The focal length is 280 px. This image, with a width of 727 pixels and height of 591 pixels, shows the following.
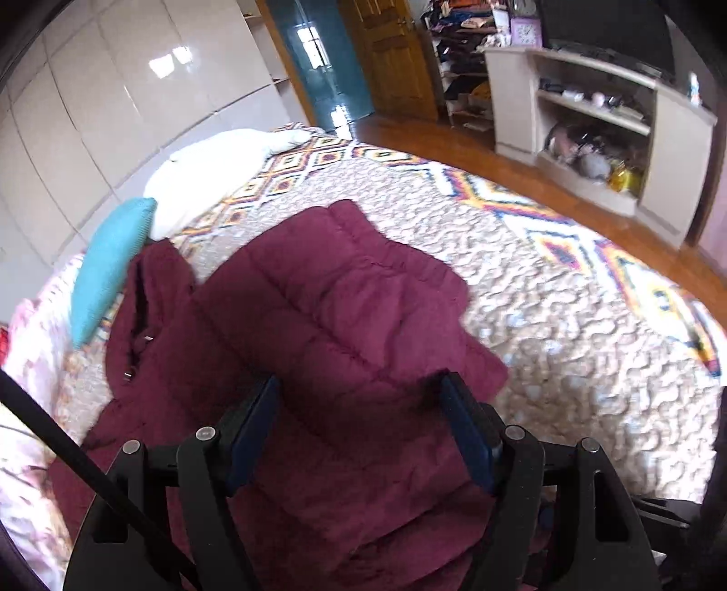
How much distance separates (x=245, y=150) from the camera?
56.6 cm

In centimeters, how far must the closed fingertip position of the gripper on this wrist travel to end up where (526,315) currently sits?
13.7

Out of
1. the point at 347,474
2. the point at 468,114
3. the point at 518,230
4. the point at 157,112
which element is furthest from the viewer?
the point at 468,114

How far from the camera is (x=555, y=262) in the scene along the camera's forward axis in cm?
20.5

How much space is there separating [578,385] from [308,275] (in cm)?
18.3

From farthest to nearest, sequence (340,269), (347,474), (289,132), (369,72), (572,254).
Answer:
(369,72) → (289,132) → (572,254) → (340,269) → (347,474)

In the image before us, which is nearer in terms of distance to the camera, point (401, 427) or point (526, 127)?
point (401, 427)

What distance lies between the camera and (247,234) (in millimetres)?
423

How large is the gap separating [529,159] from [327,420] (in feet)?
5.336

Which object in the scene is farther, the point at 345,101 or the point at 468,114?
the point at 345,101

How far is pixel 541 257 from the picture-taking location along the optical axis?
214mm

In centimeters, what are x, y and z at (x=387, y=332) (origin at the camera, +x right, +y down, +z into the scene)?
(1.1, 1.2, 11.6)

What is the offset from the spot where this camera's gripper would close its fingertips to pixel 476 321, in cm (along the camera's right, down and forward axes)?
(8.5, -2.2, 6.5)

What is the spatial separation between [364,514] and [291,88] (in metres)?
2.625

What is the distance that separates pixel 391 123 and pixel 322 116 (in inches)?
29.33

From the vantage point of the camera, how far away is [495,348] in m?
0.177

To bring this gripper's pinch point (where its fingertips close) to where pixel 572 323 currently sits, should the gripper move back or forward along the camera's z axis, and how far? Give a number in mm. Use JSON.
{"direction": "forward", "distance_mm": 35}

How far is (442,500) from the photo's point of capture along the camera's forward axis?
9.0 cm

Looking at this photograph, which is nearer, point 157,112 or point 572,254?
point 572,254

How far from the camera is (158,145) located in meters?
1.158

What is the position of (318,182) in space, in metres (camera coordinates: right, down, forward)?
(-0.077, -0.213, 0.461)

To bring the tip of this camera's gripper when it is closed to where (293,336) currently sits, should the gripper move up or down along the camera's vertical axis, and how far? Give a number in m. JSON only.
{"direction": "up", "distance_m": 0.020}

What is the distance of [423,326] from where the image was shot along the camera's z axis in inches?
4.66

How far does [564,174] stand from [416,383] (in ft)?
4.834

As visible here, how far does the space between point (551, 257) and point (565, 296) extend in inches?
1.86

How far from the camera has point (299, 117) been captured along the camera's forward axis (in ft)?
6.612

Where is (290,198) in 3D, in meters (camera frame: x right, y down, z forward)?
(-0.126, -0.184, 0.457)
